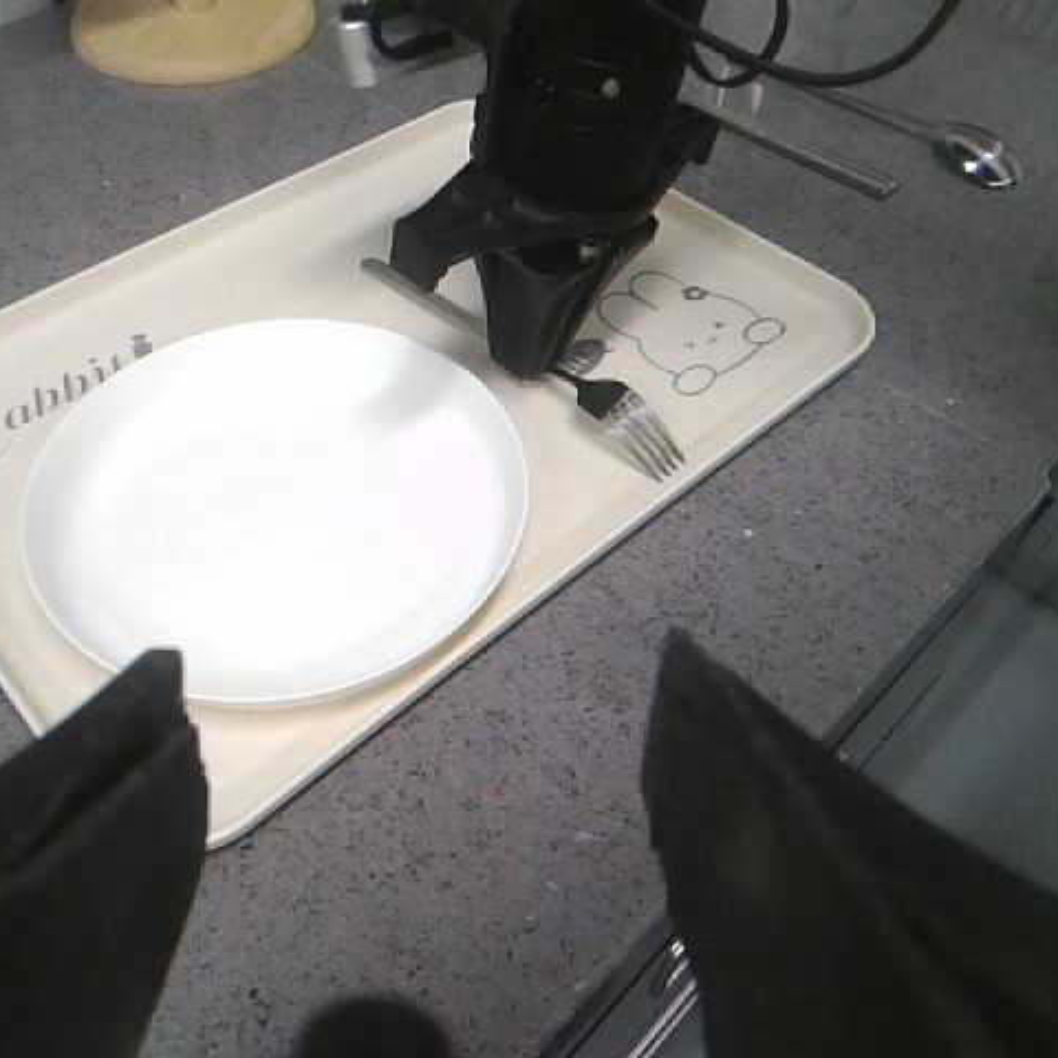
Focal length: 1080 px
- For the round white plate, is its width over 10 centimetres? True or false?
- True
